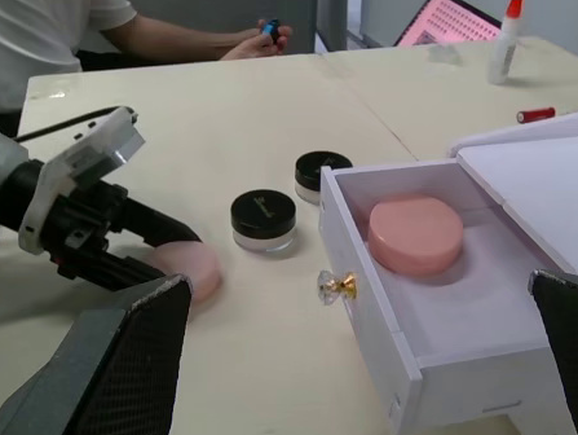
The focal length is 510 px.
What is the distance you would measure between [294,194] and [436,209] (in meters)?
0.205

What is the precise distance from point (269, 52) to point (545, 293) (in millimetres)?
991

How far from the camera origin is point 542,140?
32.1 centimetres

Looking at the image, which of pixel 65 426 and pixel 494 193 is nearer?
pixel 65 426

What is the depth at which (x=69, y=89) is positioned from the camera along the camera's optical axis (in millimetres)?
704

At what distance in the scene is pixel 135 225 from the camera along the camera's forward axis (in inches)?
15.57

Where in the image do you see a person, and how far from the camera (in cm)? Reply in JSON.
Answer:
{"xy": [8, 1], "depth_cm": 82.6}

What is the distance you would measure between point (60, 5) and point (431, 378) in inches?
39.48

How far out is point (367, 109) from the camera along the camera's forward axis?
25.25 inches

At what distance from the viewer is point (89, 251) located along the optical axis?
34.0 cm

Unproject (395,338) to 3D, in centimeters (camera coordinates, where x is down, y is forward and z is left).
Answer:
(4.9, 20.2, -4.3)

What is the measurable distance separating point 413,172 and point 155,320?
24.7 cm

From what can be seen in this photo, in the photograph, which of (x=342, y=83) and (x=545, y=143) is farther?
(x=342, y=83)

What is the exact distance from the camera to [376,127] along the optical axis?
0.604 meters

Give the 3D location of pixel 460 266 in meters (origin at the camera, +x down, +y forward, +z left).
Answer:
(0.029, 0.291, -0.100)

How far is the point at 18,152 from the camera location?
367 millimetres

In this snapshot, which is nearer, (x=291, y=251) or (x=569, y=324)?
(x=569, y=324)

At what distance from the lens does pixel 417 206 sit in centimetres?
30.5
